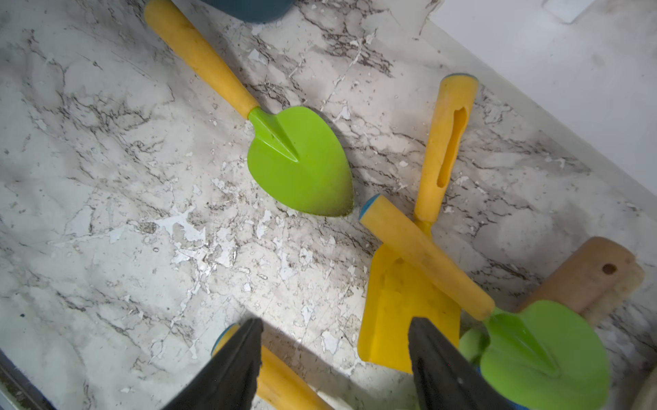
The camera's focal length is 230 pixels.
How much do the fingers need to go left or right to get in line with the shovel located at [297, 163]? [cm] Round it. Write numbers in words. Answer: Three centimetres to the left.
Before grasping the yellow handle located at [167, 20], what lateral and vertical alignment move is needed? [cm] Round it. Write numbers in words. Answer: Twelve centimetres to the left, thirteen centimetres up.
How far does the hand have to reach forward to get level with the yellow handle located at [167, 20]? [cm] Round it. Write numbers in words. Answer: Fifteen centimetres.
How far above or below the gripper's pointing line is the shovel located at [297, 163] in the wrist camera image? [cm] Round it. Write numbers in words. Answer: Three centimetres up.
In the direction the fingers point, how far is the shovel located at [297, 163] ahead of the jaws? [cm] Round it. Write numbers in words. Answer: Twelve centimetres.
